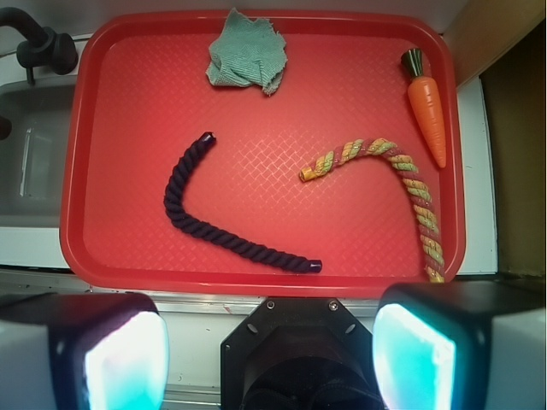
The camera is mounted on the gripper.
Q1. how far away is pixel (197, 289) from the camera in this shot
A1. 27.6 centimetres

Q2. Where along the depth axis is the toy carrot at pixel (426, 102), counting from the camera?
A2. 27.8 centimetres

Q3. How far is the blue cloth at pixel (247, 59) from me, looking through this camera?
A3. 30.1 centimetres

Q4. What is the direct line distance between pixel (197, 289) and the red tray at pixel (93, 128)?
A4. 21.7 centimetres

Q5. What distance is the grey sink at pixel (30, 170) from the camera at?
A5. 31.9 centimetres

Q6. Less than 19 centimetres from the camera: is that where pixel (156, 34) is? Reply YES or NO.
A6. NO

